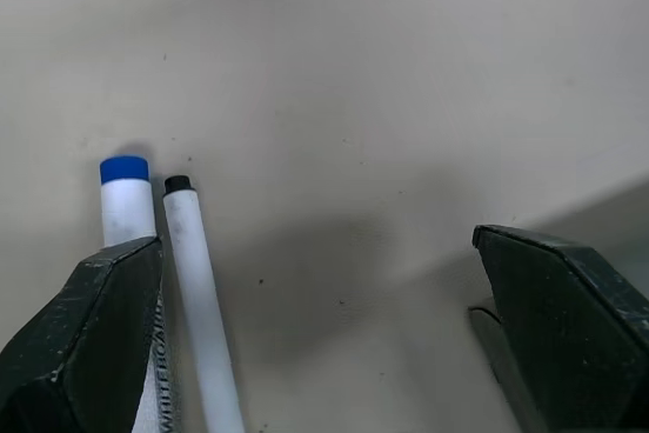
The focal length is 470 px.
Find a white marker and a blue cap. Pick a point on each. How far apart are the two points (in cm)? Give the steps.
White marker: pixel (223, 420), depth ≈ 10.8 cm
Blue cap: pixel (119, 167), depth ≈ 11.7 cm
Offset across the image ≈ 6.6 cm
Depth offset = 11.7 - 10.8 = 0.9 cm
Distance = sqrt(offset across the image^2 + depth offset^2) = sqrt(6.6^2 + 0.9^2) = 6.7 cm
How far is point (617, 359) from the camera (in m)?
0.06
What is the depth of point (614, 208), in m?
0.13
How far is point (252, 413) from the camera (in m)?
0.12
